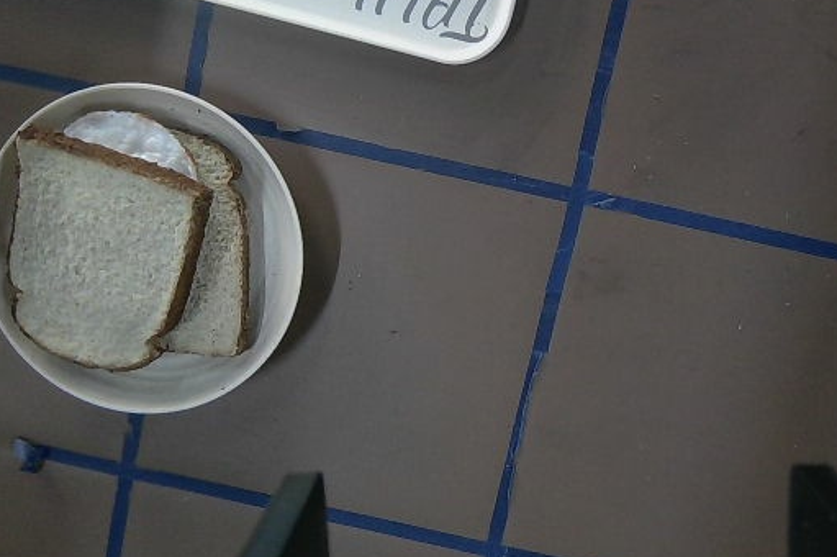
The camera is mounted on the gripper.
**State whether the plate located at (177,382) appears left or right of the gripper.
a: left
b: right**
a

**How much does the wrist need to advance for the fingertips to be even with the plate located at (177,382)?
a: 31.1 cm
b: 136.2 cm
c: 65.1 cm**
a

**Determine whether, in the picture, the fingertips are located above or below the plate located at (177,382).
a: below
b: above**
a

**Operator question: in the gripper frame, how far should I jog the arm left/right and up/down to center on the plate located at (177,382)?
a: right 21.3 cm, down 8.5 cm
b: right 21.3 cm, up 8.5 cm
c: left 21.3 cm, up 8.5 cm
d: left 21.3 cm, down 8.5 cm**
d

